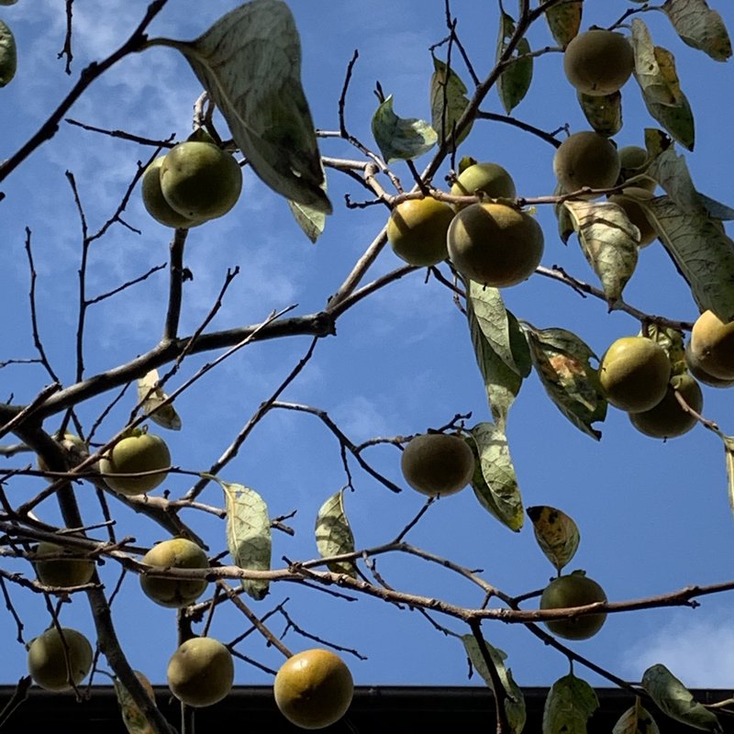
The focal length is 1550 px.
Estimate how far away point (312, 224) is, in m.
1.211
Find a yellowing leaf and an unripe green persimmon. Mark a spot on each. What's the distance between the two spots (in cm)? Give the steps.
Yellowing leaf: at (494, 370), depth ≈ 103.1 cm
Unripe green persimmon: at (494, 244), depth ≈ 95.4 cm
Gap in the image plane ≈ 7.8 cm
Depth gap = 103.1 - 95.4 = 7.7 cm
Total distance = √(gap in the image plane² + depth gap²) = √(7.8² + 7.7²) = 11.0 cm
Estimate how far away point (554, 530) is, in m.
1.130
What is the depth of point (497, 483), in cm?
110.2
